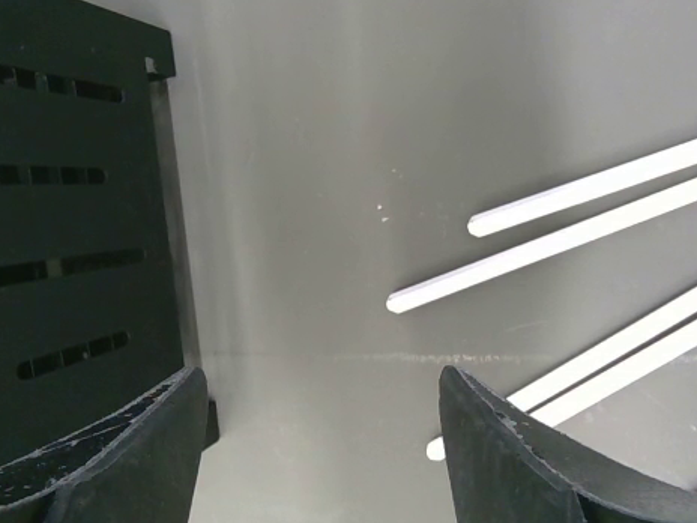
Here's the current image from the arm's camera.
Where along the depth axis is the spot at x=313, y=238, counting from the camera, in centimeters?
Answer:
24.7 cm
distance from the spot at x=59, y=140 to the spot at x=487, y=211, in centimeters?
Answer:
15.3 cm
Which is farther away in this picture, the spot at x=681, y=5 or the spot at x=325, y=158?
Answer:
the spot at x=325, y=158
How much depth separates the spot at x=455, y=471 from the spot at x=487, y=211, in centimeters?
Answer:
9.1 cm
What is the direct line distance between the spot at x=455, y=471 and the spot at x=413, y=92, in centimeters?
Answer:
14.6 cm
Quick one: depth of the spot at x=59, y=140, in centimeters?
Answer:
20.4 cm
